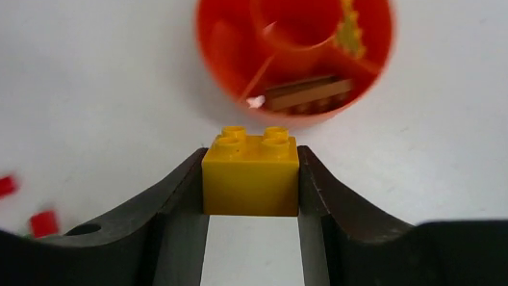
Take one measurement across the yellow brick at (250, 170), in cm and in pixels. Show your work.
True size ≈ 2.9 cm
Opposite edges: (249, 215), (251, 136)
Apparent size = sqrt((251 - 249)^2 + (215 - 136)^2) = 79 px
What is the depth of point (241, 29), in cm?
34.1
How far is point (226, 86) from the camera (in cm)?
26.9
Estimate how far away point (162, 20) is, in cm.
37.3
